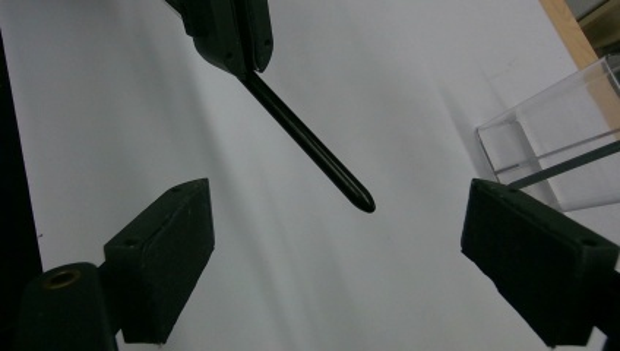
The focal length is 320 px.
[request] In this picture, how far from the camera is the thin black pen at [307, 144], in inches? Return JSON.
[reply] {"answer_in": 4.8}
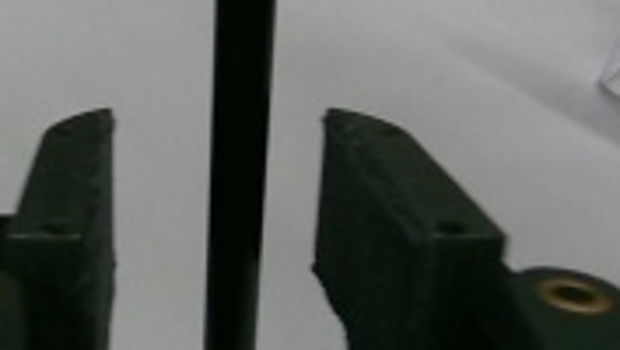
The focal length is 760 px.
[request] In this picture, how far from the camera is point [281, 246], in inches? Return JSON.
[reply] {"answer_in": 8.7}
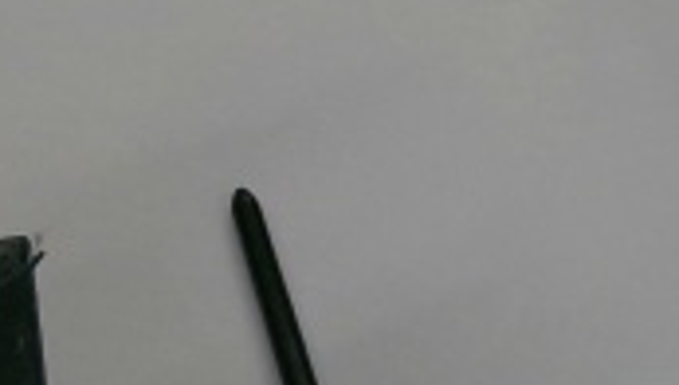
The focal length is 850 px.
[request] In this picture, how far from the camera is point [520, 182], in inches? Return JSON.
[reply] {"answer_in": 8.9}
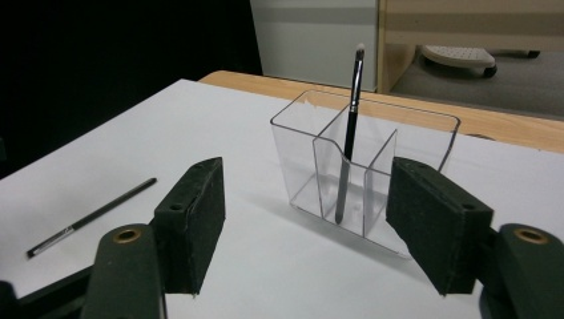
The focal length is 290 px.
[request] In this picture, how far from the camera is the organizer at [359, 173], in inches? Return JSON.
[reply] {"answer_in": 8.1}
